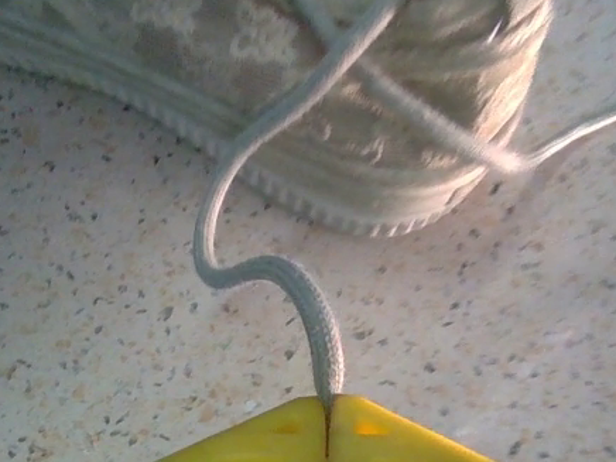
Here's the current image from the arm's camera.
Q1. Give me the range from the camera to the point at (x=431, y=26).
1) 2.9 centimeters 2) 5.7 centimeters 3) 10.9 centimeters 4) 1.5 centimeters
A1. 3

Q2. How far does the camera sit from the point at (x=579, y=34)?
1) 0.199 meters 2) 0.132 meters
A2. 1

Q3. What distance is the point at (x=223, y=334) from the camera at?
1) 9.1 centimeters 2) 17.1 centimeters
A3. 2

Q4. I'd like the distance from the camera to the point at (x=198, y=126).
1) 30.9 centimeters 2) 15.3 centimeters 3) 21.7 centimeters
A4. 2

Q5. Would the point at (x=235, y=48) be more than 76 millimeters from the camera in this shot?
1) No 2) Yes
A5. 2

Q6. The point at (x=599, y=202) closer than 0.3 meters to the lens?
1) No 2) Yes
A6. 2

